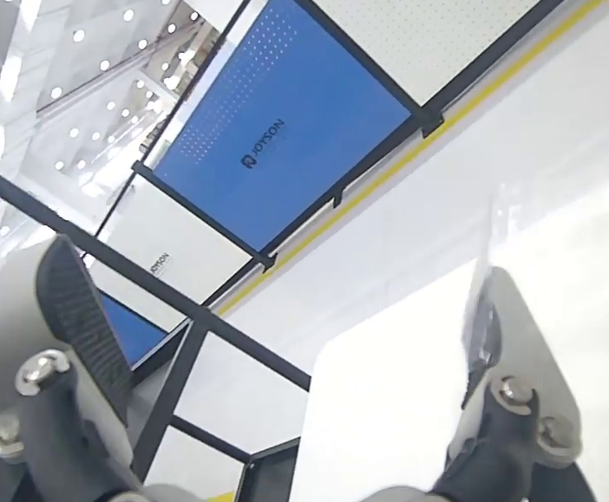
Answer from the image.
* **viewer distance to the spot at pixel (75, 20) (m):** 4.59
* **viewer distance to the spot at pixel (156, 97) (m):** 5.09
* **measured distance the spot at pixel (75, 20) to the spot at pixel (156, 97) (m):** 1.23
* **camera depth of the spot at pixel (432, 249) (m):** 1.60
